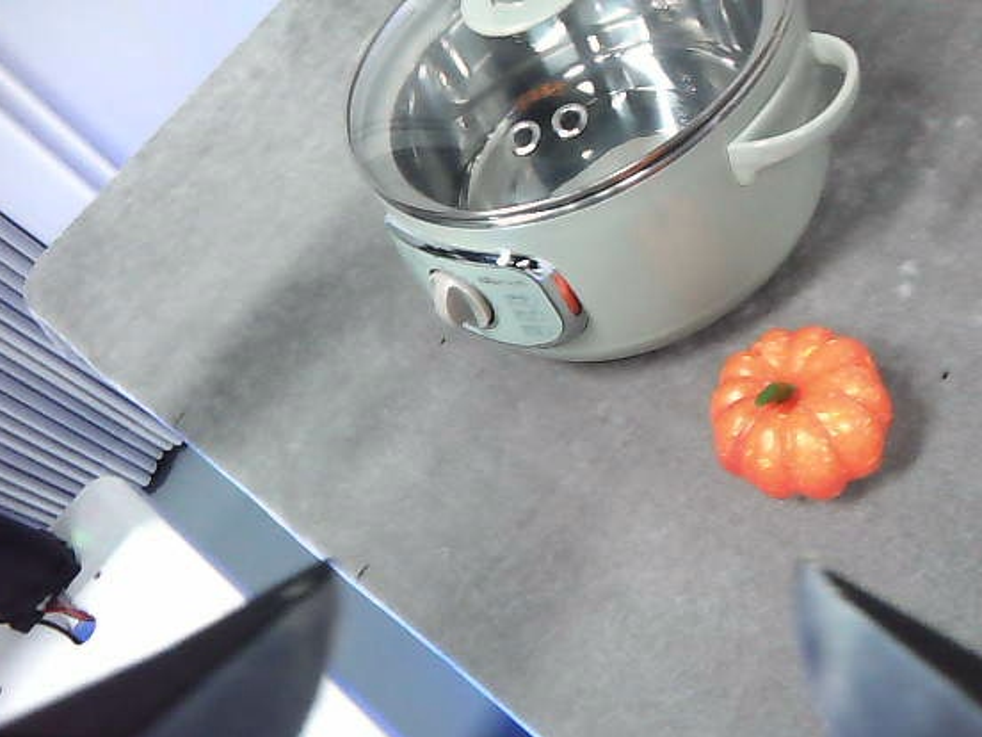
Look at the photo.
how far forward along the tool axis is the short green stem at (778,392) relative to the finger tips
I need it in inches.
9 in
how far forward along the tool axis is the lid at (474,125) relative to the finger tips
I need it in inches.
17 in
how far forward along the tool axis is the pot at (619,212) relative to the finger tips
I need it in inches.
10 in
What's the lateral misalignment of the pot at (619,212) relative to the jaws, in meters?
0.02 m right
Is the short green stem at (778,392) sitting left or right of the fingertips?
right
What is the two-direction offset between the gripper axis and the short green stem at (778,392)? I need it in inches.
4 in right, 2 in down
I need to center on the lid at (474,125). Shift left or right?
left
